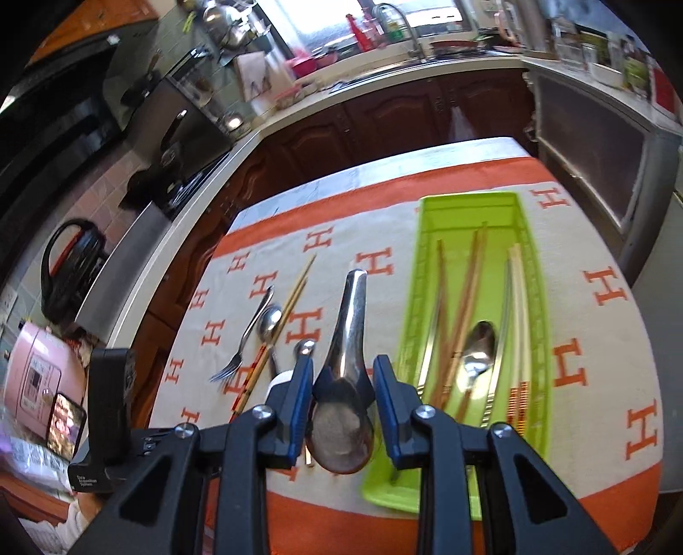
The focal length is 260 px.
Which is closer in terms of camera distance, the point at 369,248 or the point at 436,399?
the point at 436,399

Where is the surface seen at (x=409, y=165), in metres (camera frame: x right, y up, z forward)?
(0.124, 0.237, 0.428)

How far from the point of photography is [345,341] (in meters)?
0.125

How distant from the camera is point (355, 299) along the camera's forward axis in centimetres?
14.5

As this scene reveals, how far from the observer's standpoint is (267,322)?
319mm

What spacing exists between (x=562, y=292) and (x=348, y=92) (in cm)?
91.8

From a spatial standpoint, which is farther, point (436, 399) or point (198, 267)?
point (198, 267)

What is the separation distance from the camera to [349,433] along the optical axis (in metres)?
0.108

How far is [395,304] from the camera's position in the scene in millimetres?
269

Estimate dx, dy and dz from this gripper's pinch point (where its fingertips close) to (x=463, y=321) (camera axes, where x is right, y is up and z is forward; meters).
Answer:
(0.109, 0.012, 0.089)

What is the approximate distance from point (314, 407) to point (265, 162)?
1.034 m

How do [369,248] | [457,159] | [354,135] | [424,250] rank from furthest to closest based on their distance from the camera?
1. [354,135]
2. [457,159]
3. [369,248]
4. [424,250]

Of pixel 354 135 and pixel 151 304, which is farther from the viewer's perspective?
pixel 354 135

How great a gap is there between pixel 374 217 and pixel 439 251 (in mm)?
126

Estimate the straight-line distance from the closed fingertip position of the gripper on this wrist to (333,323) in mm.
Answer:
160

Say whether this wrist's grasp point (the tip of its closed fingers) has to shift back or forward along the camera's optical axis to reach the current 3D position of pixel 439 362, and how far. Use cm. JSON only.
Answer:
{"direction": "forward", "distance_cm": 8.1}

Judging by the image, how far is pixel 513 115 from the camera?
2.164 feet

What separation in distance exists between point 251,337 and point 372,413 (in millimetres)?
258

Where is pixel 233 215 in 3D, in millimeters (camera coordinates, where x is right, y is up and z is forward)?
(-335, 243, 733)

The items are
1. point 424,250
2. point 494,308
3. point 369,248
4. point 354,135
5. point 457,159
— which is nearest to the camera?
point 494,308

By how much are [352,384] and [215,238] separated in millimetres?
683

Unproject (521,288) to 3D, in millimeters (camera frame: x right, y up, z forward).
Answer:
(172, 5, 208)

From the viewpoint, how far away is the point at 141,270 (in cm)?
47.2

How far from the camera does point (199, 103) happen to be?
2.668ft

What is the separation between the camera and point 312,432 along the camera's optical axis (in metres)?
0.107

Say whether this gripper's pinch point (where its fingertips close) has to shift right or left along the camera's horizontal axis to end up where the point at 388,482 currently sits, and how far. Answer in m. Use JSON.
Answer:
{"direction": "right", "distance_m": 0.035}

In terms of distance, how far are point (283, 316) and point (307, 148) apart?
0.868 meters
